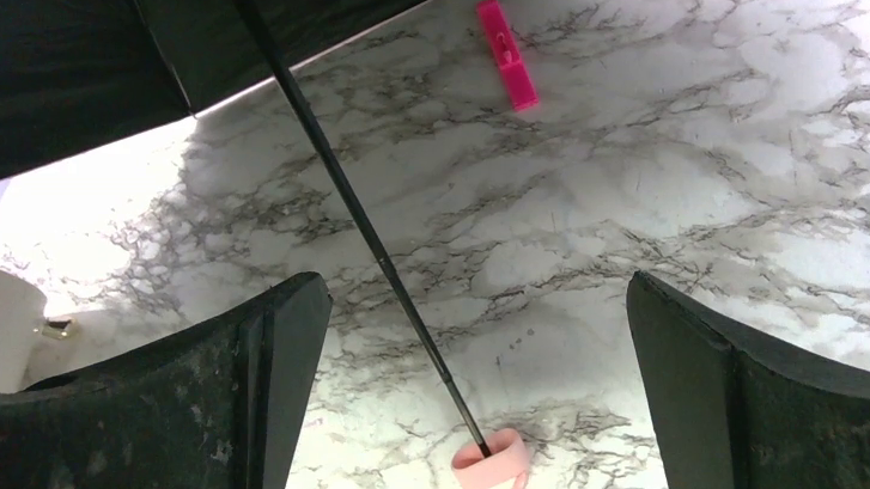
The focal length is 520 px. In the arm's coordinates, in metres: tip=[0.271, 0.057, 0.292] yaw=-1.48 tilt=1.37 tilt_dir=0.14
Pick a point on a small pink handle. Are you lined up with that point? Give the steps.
Small pink handle: pixel (491, 463)
Where the gripper would land if lowered straight down: (587, 413)
Error right in the image ≈ -0.066 m
Error up in the image ≈ -0.034 m
Image right, in the arm's axes = (cos(yaw), sin(yaw)) = (cos(-1.48), sin(-1.48)) = (0.091, -0.996)
Image up, in the arm's axes = (-sin(yaw), cos(yaw)) = (0.996, 0.091)
Move = error right × image right + error up × image up = -0.066 × (0.091, -0.996) + (-0.034) × (0.996, 0.091) = (-0.040, 0.063) m
Goal = tip + move = (0.271, 0.057) + (-0.040, 0.063) = (0.231, 0.120) m
Distance to move = √((-0.040)² + 0.063²) = 0.075 m
Lined up (within 0.02 m)? 0.075 ≥ 0.02, so no
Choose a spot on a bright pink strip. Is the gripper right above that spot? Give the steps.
Bright pink strip: pixel (506, 53)
Where the gripper would land if lowered straight down: (587, 413)
Error right in the image ≈ -0.049 m
Error up in the image ≈ 0.358 m
Image right, in the arm's axes = (cos(yaw), sin(yaw)) = (cos(-1.48), sin(-1.48)) = (0.091, -0.996)
Image up, in the arm's axes = (-sin(yaw), cos(yaw)) = (0.996, 0.091)
Move = error right × image right + error up × image up = -0.049 × (0.091, -0.996) + 0.358 × (0.996, 0.091) = (0.352, 0.081) m
Goal = tip + move = (0.271, 0.057) + (0.352, 0.081) = (0.623, 0.138) m
Distance to move = √(0.352² + 0.081²) = 0.361 m
Lined up (within 0.02 m)? 0.361 ≥ 0.02, so no
